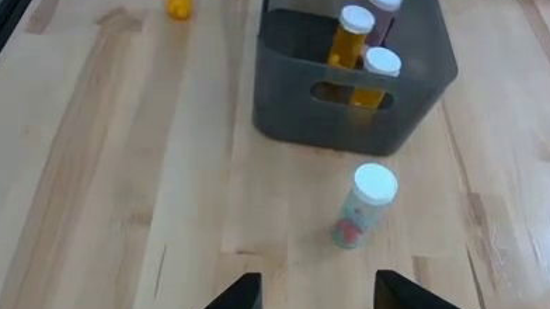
Of the two sideways gaps around the bottle located at [382, 63], is the gap to the left border the smaller one?
=> No
Measuring in pixels up from the bottom edge of the photo, is the bottle located at [382, 63] at a lesser height than the round white cap located at [373, 177]?
=> No
